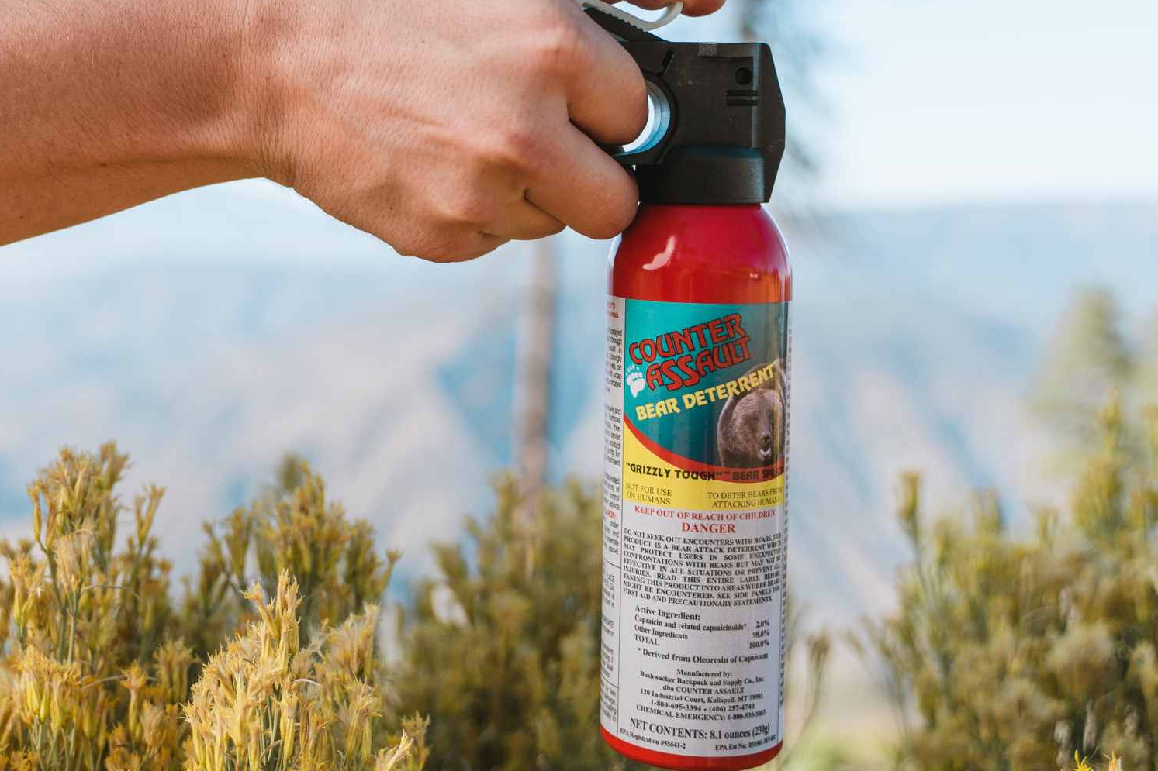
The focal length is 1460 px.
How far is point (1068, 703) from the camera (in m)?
0.501
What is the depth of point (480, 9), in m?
0.402
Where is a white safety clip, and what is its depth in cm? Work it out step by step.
Pixel: (629, 17)
Endpoints: (575, 1), (679, 17)
Span in the image = sqrt((679 - 575)^2 + (17 - 1)^2) = 105 px
Real span ≈ 3.2 cm
Depth = focal length * real span / span in the image = 1460 * 3.2 / 105 = 44.5 cm
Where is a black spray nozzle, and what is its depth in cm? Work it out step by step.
Pixel: (703, 118)
Endpoints: (592, 4), (751, 202)
Span in the image = sqrt((751 - 592)^2 + (202 - 4)^2) = 254 px
Real span ≈ 7.5 cm
Depth = focal length * real span / span in the image = 1460 * 7.5 / 254 = 43.1 cm
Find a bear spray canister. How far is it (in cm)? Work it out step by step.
Pixel: (698, 418)
Endpoints: (692, 770), (703, 45)
Span in the image = sqrt((703 - 692)^2 + (770 - 45)^2) = 725 px
Real span ≈ 21.0 cm
Depth = focal length * real span / span in the image = 1460 * 21.0 / 725 = 42.3 cm
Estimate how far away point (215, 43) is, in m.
0.424
